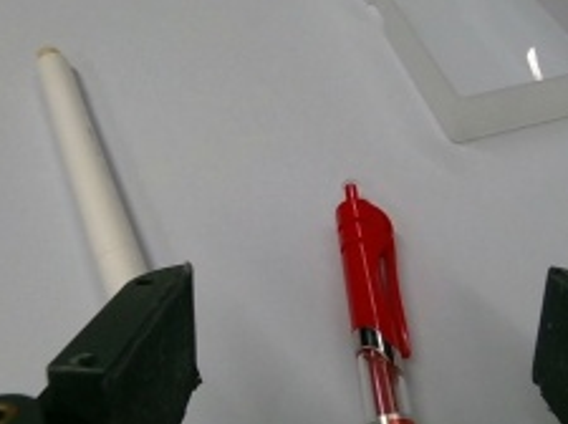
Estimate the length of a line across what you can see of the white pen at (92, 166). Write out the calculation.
Real span ≈ 1.5 cm
Edge pixels: (66, 176), (109, 160)
Apparent span = √((109 - 66)² + (176 - 160)²) = 46 px
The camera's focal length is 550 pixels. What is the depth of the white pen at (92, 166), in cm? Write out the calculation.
Distance from the camera = focal length × real span / apparent span = 550 × 1.5 / 46 = 17.9 cm
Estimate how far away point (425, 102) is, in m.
0.203
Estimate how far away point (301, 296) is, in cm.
16.0
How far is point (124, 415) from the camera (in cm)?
6.9
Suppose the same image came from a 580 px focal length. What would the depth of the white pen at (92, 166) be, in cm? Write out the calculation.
Distance from the camera = focal length × real span / apparent span = 580 × 1.5 / 46 = 18.9 cm
